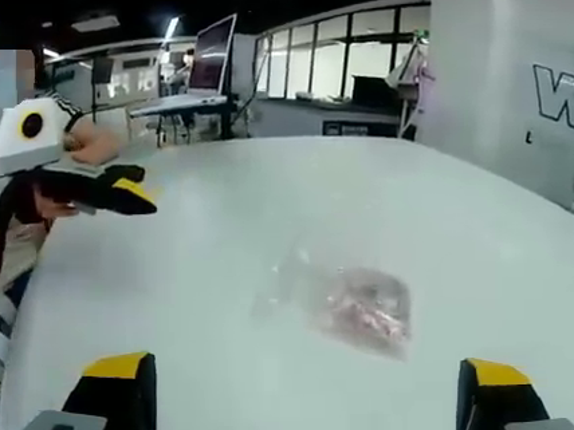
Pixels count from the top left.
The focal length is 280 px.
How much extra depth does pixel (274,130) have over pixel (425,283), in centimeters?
~267.8 centimeters
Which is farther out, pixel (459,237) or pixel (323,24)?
pixel (323,24)
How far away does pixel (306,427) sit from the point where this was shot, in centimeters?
~13.0 centimeters
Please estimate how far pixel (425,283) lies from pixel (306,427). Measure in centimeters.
~19.4 centimeters
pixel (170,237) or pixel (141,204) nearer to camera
pixel (141,204)
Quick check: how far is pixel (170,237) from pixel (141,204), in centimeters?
~7.4 centimeters
